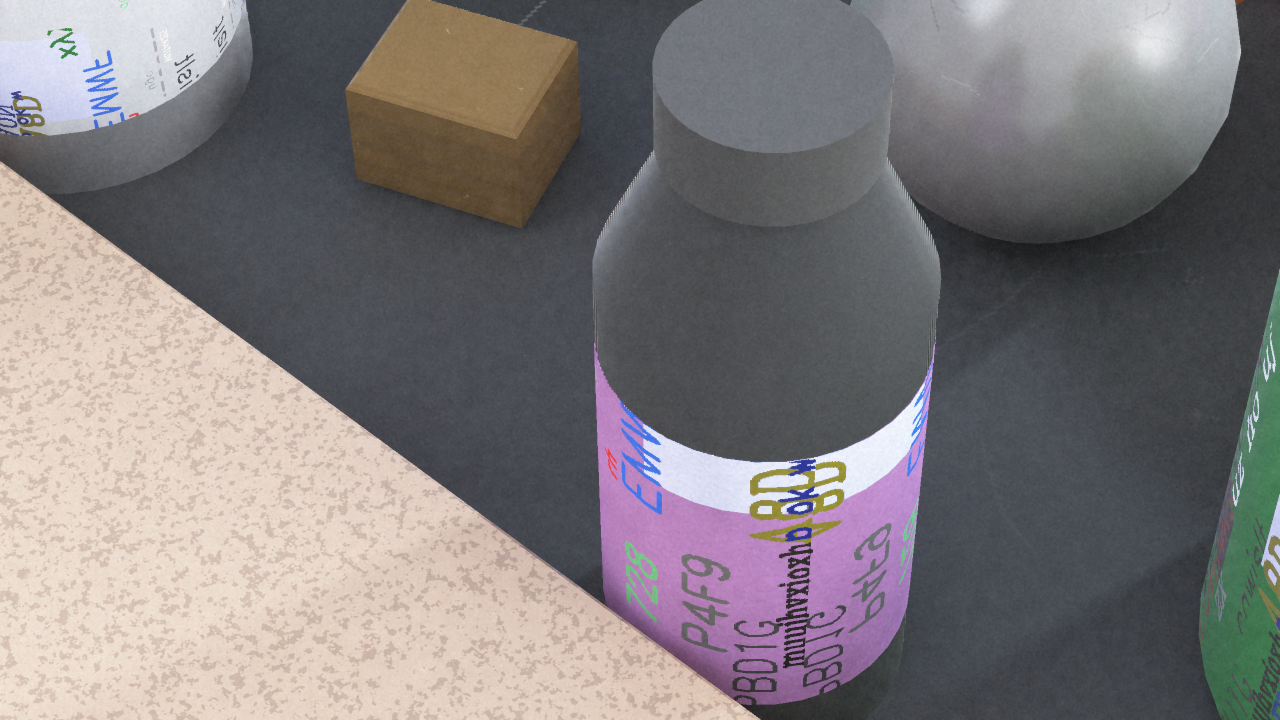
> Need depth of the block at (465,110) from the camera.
48.1 cm
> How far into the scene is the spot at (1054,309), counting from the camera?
48.3 cm
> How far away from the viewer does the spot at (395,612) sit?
40.9 cm
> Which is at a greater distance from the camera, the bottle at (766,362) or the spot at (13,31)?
The spot at (13,31)
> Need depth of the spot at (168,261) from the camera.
49.3 cm
